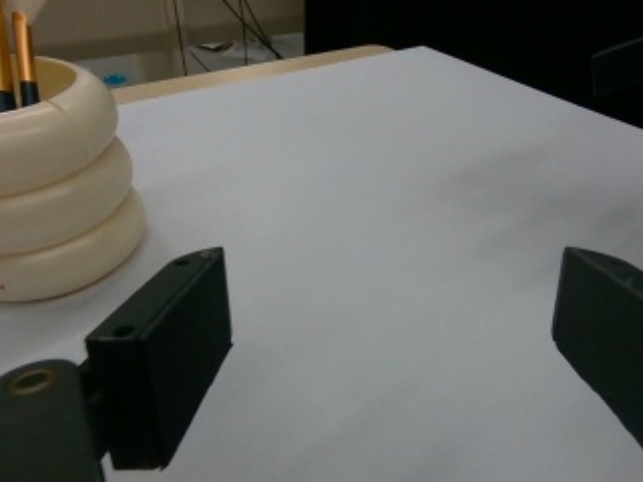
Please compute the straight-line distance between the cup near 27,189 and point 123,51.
1.627 m
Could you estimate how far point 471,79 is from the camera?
0.551 m
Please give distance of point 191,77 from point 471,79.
0.355 m
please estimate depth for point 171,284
0.082 m
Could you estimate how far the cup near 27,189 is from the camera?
0.202 m
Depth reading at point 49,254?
0.223 m
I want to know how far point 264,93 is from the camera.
0.475 m
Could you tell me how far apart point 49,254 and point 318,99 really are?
0.321 m
